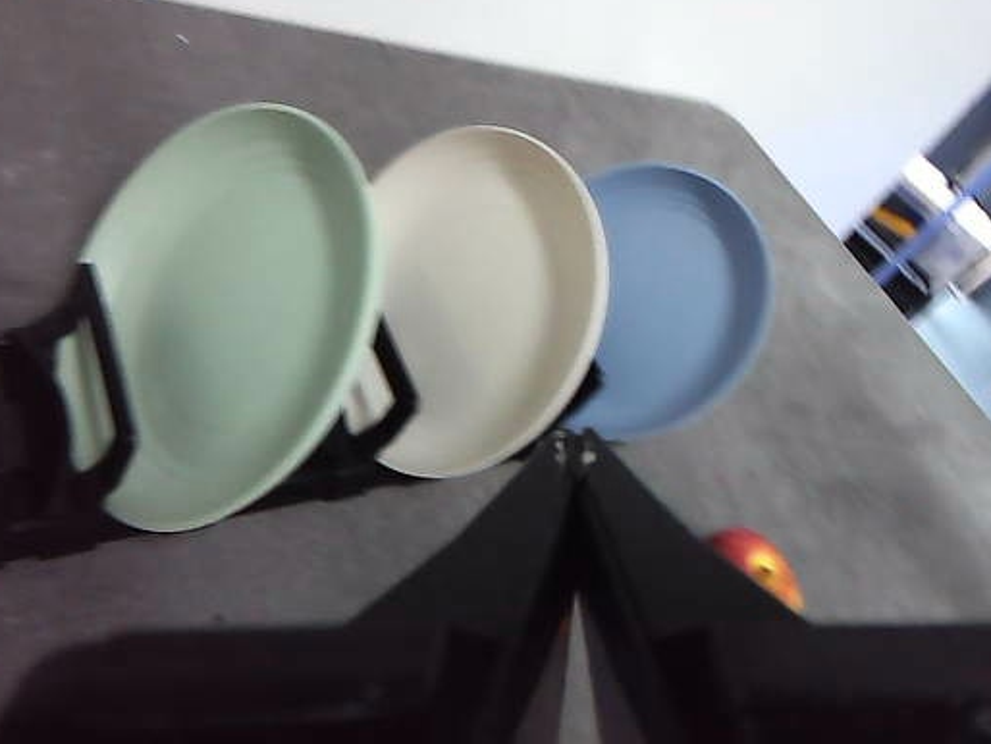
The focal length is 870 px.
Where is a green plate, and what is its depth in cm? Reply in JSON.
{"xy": [236, 257], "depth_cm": 44.2}
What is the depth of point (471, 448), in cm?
47.0
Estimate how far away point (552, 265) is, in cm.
48.1
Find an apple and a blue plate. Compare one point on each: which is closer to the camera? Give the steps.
Apple: pixel (741, 546), depth ≈ 53.9 cm
Blue plate: pixel (689, 257), depth ≈ 60.3 cm
Compare the depths: 53.9 < 60.3
Closer to the camera: apple
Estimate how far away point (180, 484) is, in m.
0.405
